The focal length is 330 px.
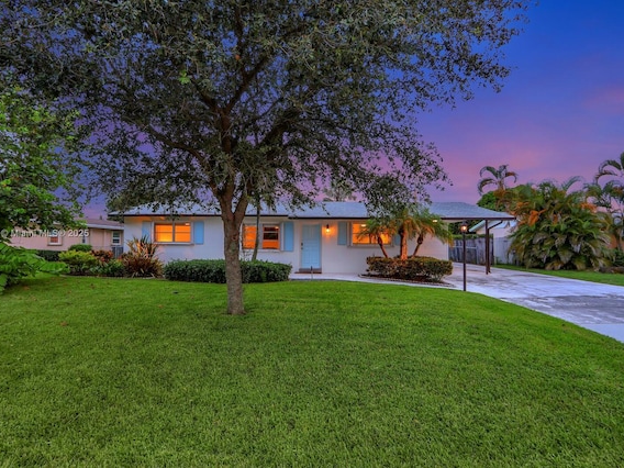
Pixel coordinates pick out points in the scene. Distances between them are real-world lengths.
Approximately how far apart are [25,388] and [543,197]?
22624mm

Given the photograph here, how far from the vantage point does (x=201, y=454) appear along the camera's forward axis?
227 centimetres

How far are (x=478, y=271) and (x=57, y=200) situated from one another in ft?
54.0

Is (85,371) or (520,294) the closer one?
(85,371)

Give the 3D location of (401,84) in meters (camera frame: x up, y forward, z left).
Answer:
(2.52, 5.61, -1.50)

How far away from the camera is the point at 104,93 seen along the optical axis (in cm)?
465

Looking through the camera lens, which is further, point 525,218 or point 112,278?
point 525,218

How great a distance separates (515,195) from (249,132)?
21.2 metres

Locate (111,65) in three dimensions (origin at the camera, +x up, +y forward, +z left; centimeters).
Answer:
(216, 414, 257)

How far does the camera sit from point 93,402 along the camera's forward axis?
290cm

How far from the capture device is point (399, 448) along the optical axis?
2426 mm

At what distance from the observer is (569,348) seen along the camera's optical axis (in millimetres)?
4803

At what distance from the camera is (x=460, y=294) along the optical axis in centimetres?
871

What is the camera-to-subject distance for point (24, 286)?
27.2 feet

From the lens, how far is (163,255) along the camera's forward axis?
14234 millimetres

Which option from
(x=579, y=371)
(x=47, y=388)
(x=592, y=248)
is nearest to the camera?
(x=47, y=388)

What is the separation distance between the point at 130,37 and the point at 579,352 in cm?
680

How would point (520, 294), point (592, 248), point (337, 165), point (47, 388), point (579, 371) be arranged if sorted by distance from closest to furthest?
1. point (47, 388)
2. point (579, 371)
3. point (337, 165)
4. point (520, 294)
5. point (592, 248)

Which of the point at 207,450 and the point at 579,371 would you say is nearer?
the point at 207,450

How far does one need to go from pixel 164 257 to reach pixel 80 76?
36.8ft

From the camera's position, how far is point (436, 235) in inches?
506

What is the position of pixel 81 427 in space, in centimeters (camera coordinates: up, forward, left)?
(-152, 252, 180)

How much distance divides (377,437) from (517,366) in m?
2.48
